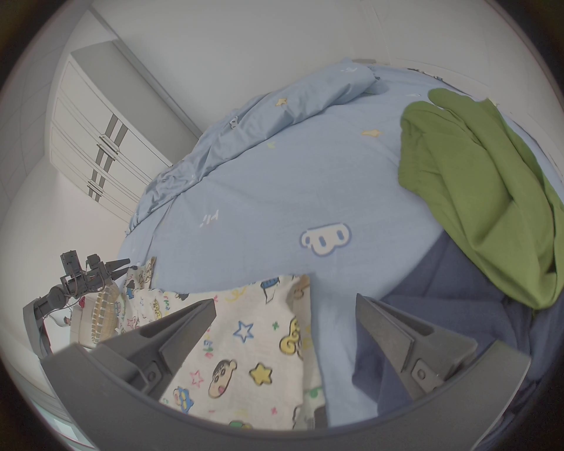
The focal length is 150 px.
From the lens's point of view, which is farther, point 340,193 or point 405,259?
point 340,193

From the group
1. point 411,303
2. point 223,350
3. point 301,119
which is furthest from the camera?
point 301,119

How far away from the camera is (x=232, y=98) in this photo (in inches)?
40.59

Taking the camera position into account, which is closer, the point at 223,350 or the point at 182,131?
the point at 223,350

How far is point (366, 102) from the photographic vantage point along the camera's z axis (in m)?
0.266

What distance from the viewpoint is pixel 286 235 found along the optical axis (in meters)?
0.180

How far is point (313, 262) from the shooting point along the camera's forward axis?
14.8 centimetres

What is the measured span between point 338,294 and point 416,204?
0.395 feet

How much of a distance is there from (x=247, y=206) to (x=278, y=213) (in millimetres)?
66

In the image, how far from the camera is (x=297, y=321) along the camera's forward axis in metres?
0.121

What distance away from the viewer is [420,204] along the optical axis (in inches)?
4.75

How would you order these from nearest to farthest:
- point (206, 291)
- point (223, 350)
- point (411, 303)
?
point (411, 303)
point (223, 350)
point (206, 291)

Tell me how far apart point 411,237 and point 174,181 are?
70.2 cm

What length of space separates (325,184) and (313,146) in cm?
10.9

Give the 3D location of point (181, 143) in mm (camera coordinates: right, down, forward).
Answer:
(-874, -720, 1087)

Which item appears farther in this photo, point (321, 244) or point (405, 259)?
point (321, 244)

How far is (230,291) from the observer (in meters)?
0.175

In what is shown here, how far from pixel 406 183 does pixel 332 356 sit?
0.584 feet

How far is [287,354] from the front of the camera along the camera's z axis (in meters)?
0.110

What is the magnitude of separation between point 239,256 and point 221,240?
0.056 metres

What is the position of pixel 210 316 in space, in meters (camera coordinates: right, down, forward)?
(-0.043, 0.055, 0.080)

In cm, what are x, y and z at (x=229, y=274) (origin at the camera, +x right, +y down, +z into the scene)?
(-6.9, 6.4, 18.9)

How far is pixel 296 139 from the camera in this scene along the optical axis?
0.297m
